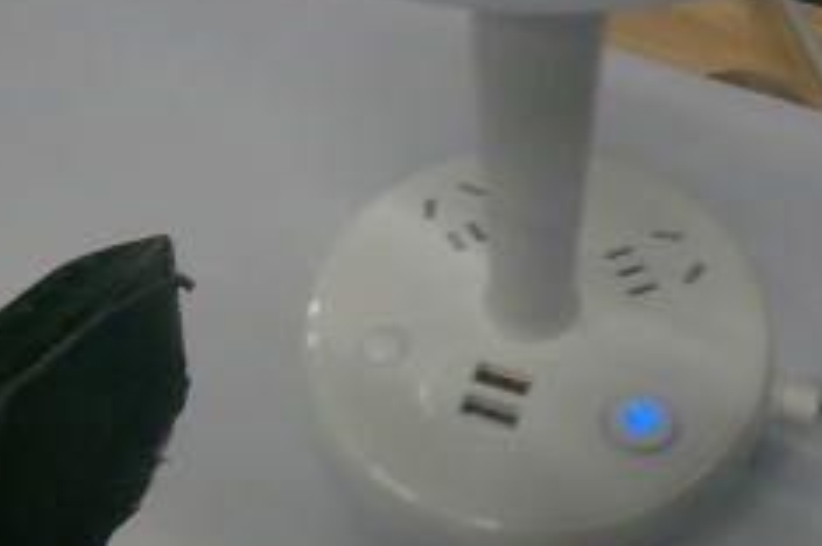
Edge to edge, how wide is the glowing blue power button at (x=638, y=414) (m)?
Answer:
Around 0.015 meters across.
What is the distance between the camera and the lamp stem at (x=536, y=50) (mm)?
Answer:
I'd say 125 millimeters.
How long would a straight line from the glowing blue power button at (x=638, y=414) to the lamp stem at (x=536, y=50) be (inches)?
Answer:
3.5 inches or so.
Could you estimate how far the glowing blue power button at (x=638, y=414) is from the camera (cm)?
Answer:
Depth: 17.0 centimeters.
